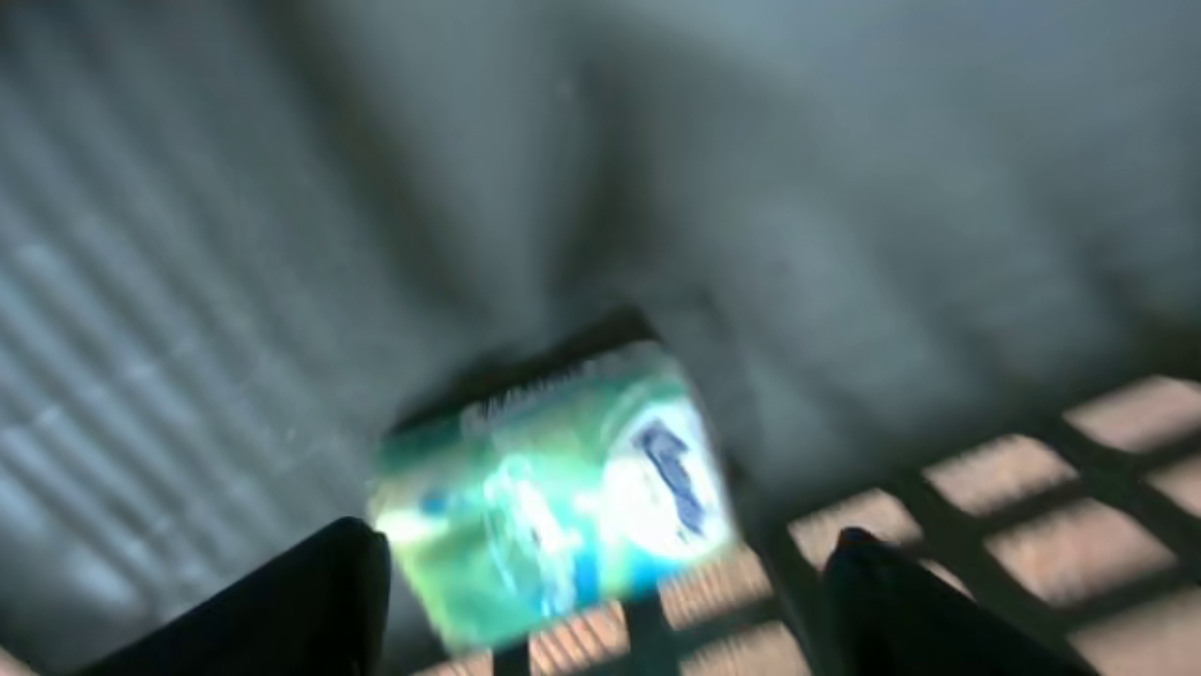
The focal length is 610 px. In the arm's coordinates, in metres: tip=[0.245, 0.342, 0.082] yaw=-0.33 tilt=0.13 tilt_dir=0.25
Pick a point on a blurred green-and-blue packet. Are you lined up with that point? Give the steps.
Blurred green-and-blue packet: at (554, 491)
Where the gripper would land: (583, 454)
Gap right in the picture ≈ -0.006 m
Gap up in the picture ≈ -0.007 m
Picture right, in the arm's axes = (cos(yaw), sin(yaw)) = (cos(-0.33), sin(-0.33)) = (0.946, -0.324)
Picture up, in the arm's axes = (-sin(yaw), cos(yaw)) = (0.324, 0.946)
Move = gap right * picture right + gap up * picture up = -0.006 * (0.946, -0.324) + (-0.007) * (0.324, 0.946) = (-0.008, -0.005) m
Goal = tip + move = (0.245, 0.342) + (-0.008, -0.005) = (0.237, 0.337) m
Distance to move = sqrt((-0.008)^2 + (-0.005)^2) = 0.009 m
Lined up (within 0.02 m)? 0.009 < 0.02, so yes
